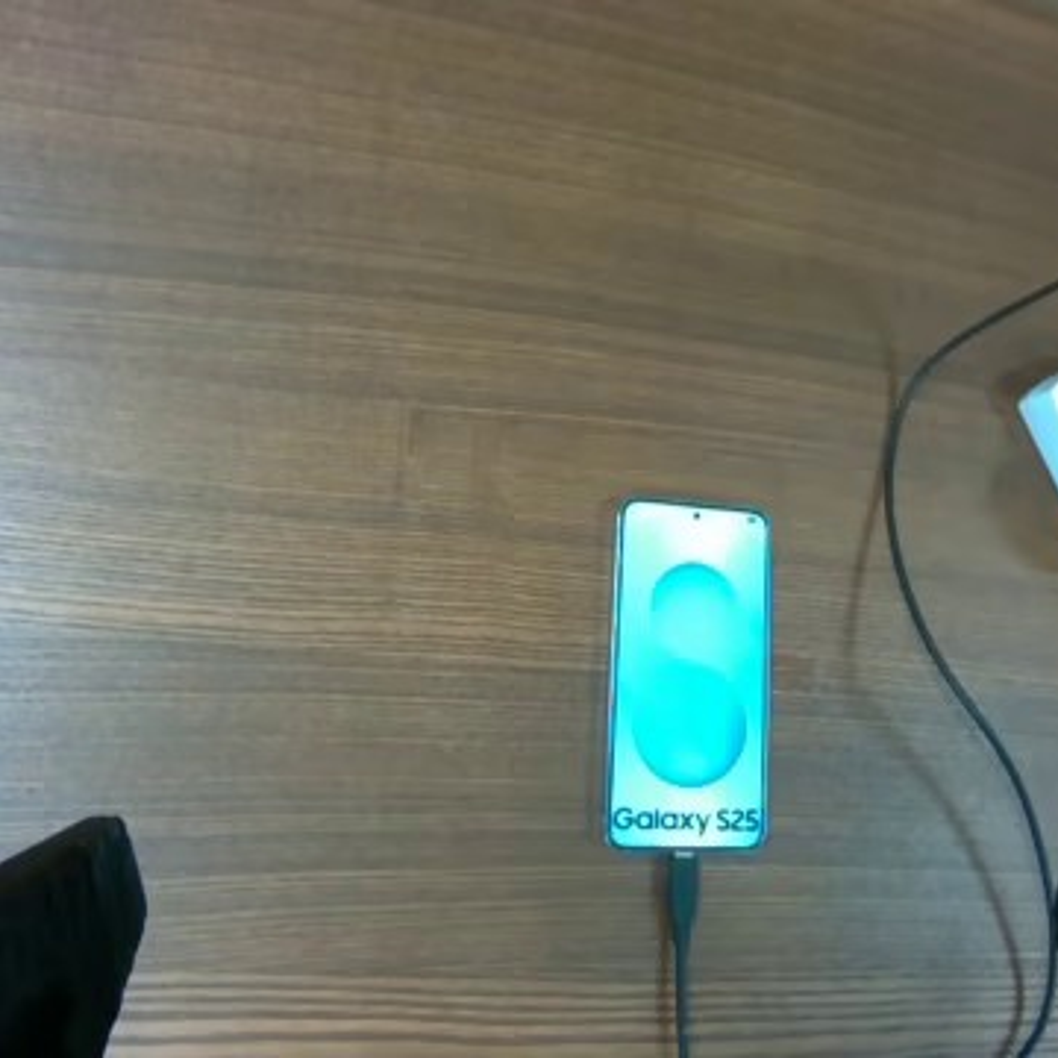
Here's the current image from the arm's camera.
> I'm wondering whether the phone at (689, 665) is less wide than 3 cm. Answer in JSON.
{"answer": false}
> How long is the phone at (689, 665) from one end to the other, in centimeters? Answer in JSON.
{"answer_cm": 14.5}
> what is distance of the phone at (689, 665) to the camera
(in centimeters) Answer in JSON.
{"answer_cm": 40.8}
